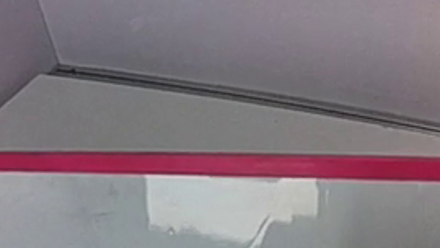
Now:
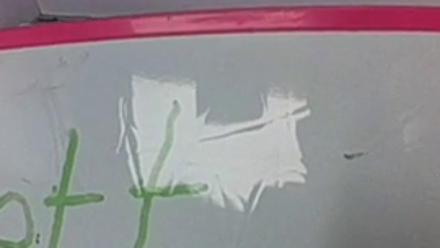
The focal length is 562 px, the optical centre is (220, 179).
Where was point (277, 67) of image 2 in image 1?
[315, 210]
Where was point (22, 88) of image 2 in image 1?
[71, 210]
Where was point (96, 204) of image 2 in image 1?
out of view
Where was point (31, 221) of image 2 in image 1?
out of view
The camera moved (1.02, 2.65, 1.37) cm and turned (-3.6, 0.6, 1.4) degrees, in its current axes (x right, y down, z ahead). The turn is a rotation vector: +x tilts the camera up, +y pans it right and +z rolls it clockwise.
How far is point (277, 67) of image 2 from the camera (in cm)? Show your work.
In image 1: (315, 210)
Lens distortion: small
With the camera's turn undone = (315, 210) rotated by (3.6, -0.6, -1.4) degrees = (309, 172)
Shift in y = 172 - 67 = 105 px
Pixels from centre = 172 - 179 = -7 px
Depth = (focal length · move down - pixels from centre · move ahead) / shift = (562 · 2.65 - (-7) · 1.37) / 105 = (1489.3 - (-9.59)) / 105 = 1498.89 / 105 = 14.3 cm
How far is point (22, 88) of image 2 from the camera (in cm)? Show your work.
In image 1: (71, 210)
Lens distortion: too large to triangulate
Estimated depth ≈ 15.5 cm
